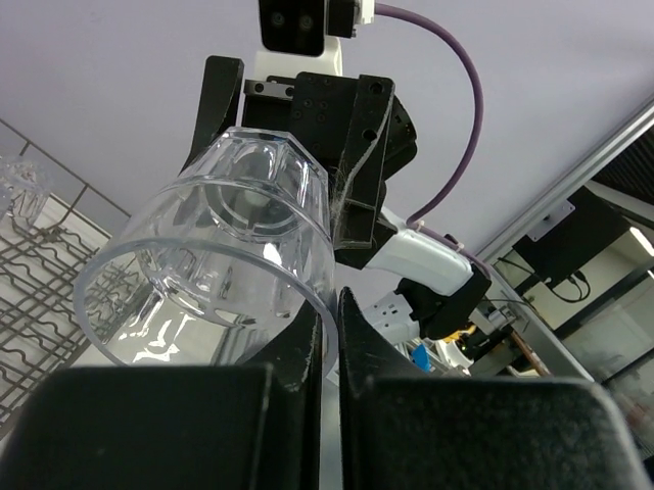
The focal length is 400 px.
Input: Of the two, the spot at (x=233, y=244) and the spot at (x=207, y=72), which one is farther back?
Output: the spot at (x=207, y=72)
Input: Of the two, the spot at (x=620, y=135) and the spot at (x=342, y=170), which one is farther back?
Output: the spot at (x=620, y=135)
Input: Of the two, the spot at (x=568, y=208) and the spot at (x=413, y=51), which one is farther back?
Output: the spot at (x=568, y=208)
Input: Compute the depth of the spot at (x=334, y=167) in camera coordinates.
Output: approx. 23.8 centimeters
